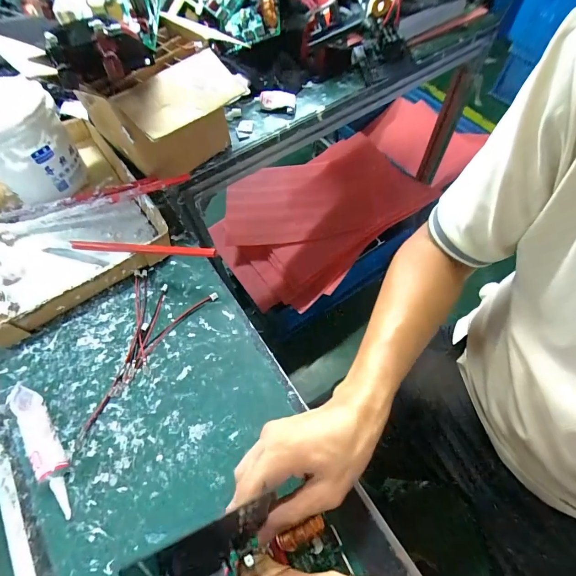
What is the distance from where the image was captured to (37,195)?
0.49m

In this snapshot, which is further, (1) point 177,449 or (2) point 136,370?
(2) point 136,370

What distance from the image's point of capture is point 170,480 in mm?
318

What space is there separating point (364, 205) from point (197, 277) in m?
0.74

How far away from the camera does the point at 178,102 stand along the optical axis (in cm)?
36.1

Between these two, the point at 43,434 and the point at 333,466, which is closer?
the point at 333,466

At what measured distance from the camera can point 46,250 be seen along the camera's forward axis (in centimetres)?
44.9

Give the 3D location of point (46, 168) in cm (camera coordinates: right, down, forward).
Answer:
(-32.9, -16.4, 45.7)

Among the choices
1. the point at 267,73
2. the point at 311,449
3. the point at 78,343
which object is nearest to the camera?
the point at 311,449

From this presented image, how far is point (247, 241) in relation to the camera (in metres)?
1.01

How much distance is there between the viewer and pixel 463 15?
62.5cm

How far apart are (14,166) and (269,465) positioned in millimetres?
489

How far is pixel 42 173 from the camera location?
45.9cm

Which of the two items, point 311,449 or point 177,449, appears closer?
point 311,449

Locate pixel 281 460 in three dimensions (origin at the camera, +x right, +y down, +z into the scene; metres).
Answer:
(-0.004, 0.120, 0.233)

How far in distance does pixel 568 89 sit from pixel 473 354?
314 mm

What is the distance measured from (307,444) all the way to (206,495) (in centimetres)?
13.9

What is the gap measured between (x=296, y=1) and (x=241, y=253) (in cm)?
60.0

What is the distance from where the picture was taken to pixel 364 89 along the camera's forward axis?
22.69 inches

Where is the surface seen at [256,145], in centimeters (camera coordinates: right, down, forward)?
(-5.2, -23.2, 54.4)

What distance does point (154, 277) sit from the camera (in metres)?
0.43

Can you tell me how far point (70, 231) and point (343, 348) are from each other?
88.4cm

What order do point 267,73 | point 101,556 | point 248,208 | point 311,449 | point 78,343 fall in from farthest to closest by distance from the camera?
point 248,208 → point 267,73 → point 78,343 → point 101,556 → point 311,449
